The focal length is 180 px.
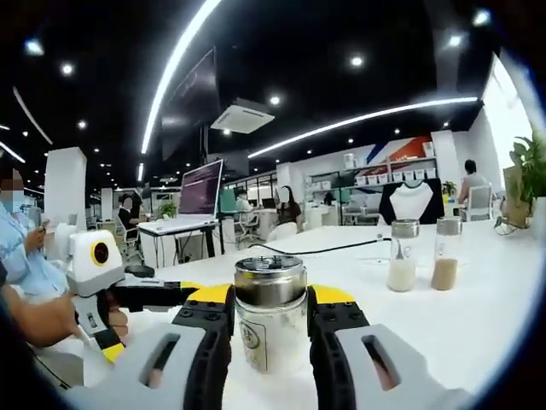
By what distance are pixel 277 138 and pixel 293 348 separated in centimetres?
512.1

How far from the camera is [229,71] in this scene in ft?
6.806

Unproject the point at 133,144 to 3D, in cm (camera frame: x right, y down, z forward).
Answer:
(-350.8, -152.4, 339.1)

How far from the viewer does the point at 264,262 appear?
108 millimetres

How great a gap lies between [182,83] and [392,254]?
104.9cm

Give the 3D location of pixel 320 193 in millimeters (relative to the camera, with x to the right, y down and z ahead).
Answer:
(1501, -351, 5428)

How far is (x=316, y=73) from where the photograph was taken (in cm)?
224.3

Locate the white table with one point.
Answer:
(478, 316)

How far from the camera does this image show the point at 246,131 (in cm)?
360.1

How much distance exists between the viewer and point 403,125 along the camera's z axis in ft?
12.027

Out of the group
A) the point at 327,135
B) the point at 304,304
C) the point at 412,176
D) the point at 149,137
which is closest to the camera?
the point at 304,304

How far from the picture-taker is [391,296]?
0.221 meters

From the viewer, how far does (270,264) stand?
0.347ft

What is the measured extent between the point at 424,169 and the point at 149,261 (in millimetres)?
5643

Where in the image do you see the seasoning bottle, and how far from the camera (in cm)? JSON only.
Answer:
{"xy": [270, 320], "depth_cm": 8.7}

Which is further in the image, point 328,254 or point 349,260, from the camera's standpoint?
point 328,254

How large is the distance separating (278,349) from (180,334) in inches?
2.68

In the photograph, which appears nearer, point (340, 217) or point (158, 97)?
point (158, 97)

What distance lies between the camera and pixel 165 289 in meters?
0.166
